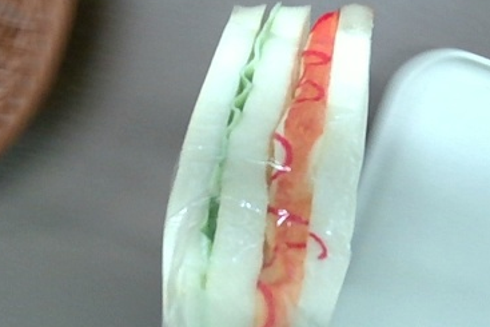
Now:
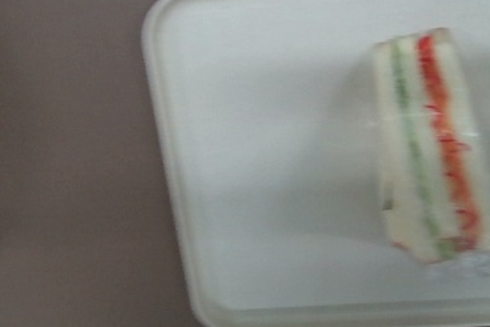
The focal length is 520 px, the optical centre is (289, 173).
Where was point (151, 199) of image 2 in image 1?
hidden
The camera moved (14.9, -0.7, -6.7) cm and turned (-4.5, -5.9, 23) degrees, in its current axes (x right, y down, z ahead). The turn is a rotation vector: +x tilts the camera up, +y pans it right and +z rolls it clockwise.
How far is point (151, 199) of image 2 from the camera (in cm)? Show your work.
Match in image 1: hidden, so can't triangulate
Estimated depth ≈ 39.1 cm
